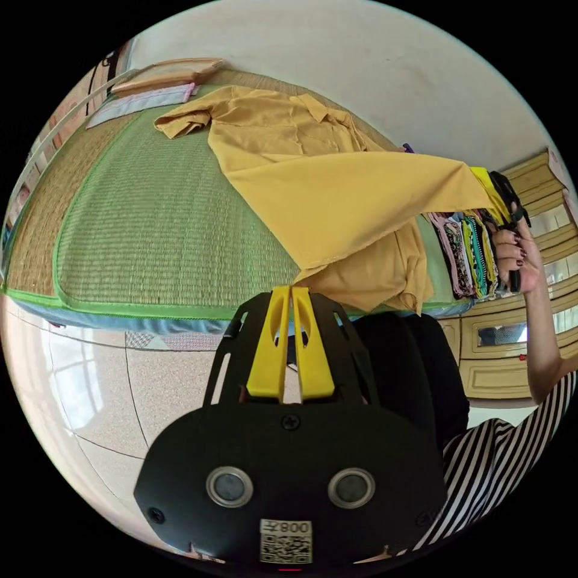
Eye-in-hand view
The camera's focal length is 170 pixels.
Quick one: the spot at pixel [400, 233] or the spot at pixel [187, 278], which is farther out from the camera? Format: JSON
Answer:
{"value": "spot at pixel [400, 233]"}
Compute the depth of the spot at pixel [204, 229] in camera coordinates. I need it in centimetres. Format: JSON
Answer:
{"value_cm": 20.0}
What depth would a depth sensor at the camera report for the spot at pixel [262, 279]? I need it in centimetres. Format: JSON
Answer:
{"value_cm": 22.1}
